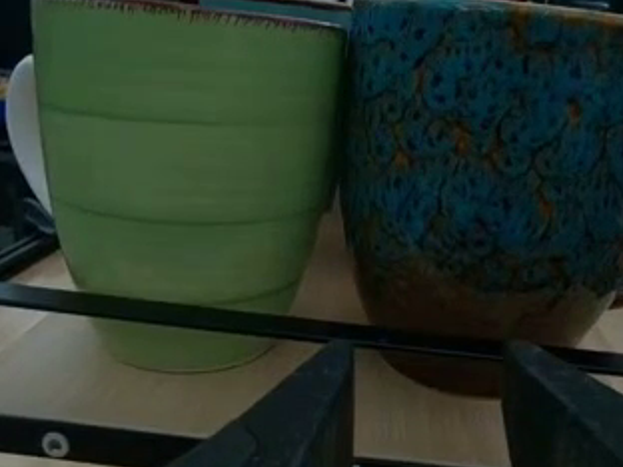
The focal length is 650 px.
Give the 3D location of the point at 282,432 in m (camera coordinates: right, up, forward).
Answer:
(-0.003, -0.022, 0.072)

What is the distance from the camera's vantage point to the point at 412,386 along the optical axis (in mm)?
192

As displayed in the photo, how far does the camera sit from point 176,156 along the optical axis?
16.4 cm

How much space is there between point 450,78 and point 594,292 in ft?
0.236

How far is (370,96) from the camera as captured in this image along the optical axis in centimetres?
17.3

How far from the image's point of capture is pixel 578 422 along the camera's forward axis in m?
0.072

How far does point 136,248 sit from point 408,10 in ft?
0.302

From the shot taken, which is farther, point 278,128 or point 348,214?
point 348,214

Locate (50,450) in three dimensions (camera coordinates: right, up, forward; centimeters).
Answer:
(-6.7, -5.6, 17.1)

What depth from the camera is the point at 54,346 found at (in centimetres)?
20.1

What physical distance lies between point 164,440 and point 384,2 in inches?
4.84

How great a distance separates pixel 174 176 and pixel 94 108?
0.96 inches

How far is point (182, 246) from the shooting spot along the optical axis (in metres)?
0.175

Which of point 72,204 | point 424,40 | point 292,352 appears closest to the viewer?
point 424,40

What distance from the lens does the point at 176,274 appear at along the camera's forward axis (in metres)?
0.178

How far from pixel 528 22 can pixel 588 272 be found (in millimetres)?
67

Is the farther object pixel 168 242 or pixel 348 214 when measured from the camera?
pixel 348 214

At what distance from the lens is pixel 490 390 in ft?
0.607

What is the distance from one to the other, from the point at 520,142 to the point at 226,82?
7.2 centimetres

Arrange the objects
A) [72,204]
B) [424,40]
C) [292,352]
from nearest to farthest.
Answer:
[424,40] → [72,204] → [292,352]

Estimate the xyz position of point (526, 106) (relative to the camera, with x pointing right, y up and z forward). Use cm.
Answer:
(5.1, 3.0, 15.2)

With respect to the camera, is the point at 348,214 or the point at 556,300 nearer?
the point at 556,300

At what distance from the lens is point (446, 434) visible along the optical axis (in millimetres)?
169
